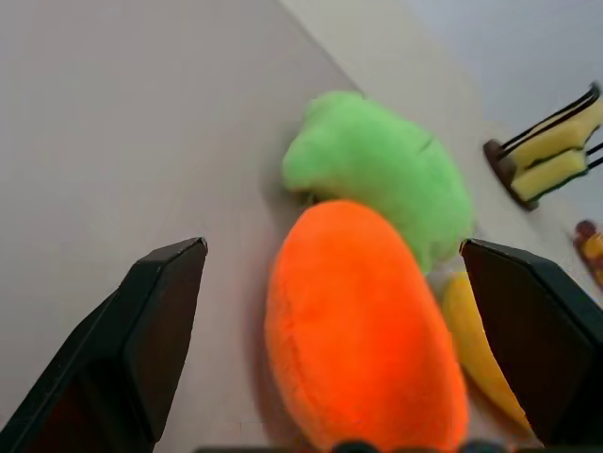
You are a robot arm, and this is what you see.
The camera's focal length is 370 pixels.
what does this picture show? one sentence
A wrist camera view of two dark gripper fingers over a pale surface, with an orange plush toy between them, a green one behind it, and some yellow and brown objects to the right.
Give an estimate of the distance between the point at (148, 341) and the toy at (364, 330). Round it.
roughly 0.07 meters
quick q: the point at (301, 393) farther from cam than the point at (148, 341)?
yep
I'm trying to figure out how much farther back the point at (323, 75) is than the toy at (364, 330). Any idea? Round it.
roughly 0.15 meters
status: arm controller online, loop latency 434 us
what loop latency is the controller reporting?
434 us
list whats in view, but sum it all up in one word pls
Toys
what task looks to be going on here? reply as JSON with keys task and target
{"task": "picking up a plush toy", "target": "orange plush toy"}
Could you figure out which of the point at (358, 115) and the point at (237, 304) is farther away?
the point at (358, 115)
